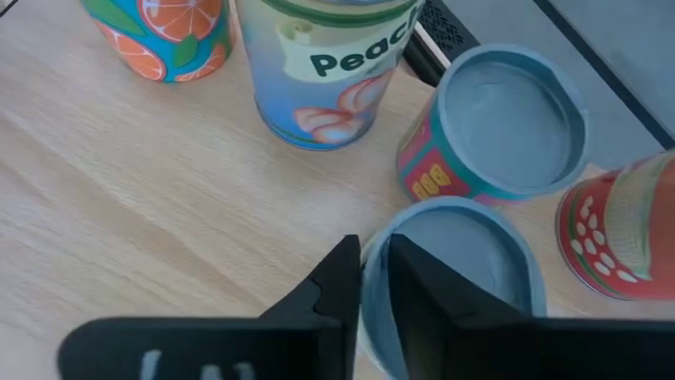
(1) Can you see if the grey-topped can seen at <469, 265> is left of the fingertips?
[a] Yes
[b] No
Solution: [b]
